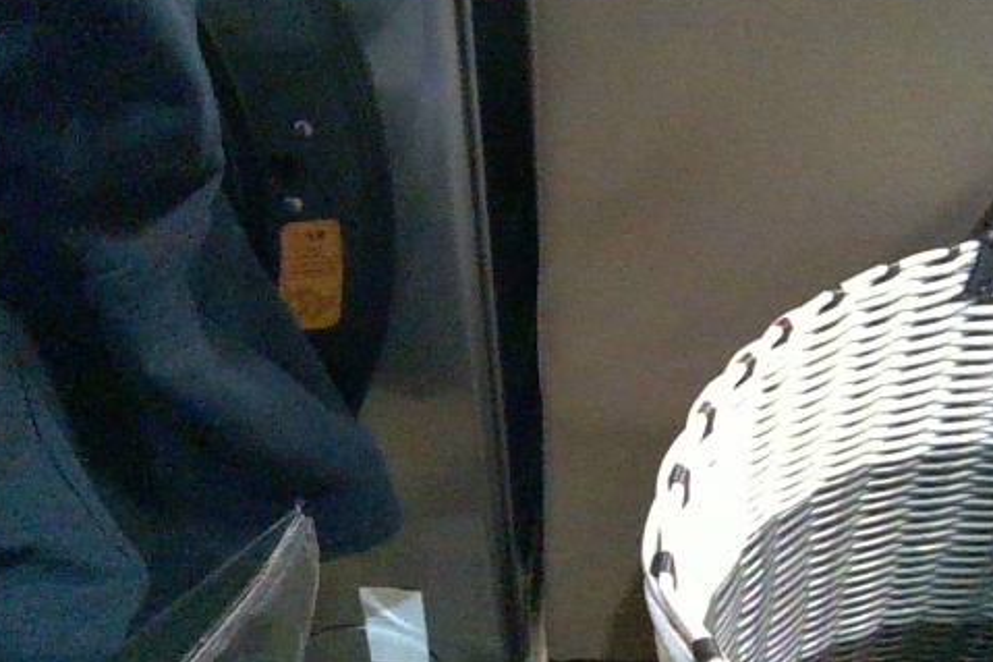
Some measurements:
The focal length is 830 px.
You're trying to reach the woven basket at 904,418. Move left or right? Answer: Right
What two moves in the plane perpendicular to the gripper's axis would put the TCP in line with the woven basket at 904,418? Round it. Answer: Right: 15 cm; down: 16 cm
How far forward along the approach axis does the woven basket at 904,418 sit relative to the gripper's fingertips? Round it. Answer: 26 cm
